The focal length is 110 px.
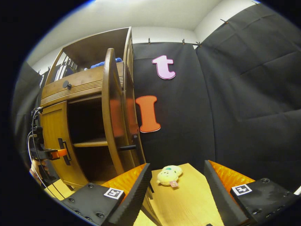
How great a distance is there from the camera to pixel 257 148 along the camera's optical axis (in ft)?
1.460

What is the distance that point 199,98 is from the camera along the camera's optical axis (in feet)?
3.131

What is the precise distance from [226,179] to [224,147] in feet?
3.032

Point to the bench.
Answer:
(181,206)

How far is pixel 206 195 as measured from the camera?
1.117ft

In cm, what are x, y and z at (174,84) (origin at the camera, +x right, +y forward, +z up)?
(21.2, 97.8, 30.5)

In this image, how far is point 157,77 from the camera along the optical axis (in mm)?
985

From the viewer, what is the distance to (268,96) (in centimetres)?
37.9

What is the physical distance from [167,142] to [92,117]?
666 mm

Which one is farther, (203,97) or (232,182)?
(203,97)

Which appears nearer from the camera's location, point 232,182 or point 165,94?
point 232,182

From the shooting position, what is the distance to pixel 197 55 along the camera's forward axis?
109.7 cm

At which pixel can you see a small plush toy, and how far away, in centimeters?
(168, 176), 51.2 centimeters

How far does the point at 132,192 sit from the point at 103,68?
0.575 meters

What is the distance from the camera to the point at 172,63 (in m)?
1.030

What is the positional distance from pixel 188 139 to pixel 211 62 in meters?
0.916

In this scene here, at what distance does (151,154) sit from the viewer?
864mm

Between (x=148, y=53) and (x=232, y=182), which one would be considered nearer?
(x=232, y=182)

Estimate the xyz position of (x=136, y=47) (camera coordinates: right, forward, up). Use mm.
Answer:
(-202, 1062, 833)
